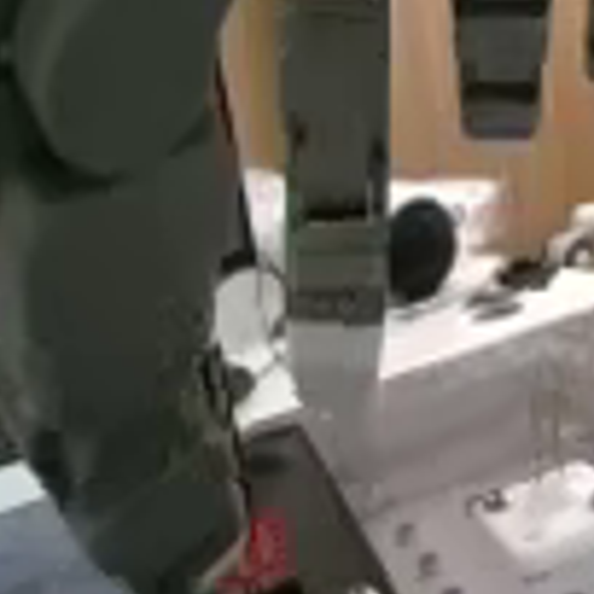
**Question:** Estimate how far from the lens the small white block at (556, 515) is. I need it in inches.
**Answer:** 8.5 in, roughly.

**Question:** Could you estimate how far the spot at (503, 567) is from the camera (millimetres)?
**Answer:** 214 mm.

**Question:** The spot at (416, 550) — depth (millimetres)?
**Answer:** Close to 242 mm.

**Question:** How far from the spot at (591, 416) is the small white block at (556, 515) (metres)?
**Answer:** Straight line: 0.092 m.

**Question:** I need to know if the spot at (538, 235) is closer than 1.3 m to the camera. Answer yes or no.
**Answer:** No

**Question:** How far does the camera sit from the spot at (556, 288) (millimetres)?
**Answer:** Maybe 880 mm.

